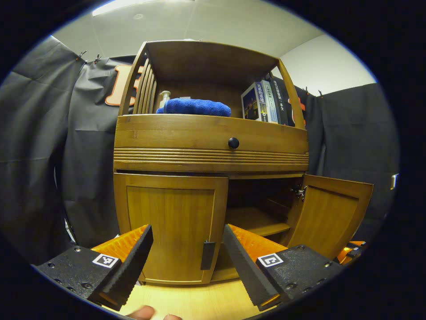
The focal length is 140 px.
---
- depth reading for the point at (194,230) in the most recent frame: 30.8 cm
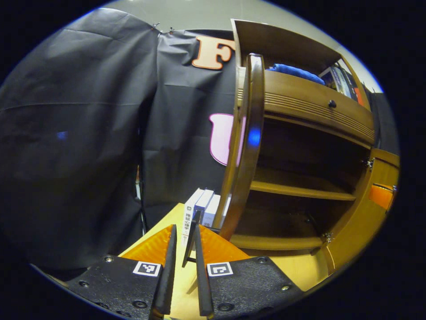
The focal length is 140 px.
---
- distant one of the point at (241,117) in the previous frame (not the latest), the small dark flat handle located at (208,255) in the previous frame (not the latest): the point at (241,117) in the previous frame (not the latest)
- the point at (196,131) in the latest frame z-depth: 69.3 cm
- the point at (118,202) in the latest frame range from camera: 51.2 cm
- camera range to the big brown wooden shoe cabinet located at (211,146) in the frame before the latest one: 31.0 cm
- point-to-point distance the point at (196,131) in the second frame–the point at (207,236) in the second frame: 63.1 cm
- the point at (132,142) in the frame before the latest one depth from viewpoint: 27.5 cm
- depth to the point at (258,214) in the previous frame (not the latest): 53.1 cm
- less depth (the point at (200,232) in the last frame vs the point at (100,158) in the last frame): the point at (200,232) in the last frame
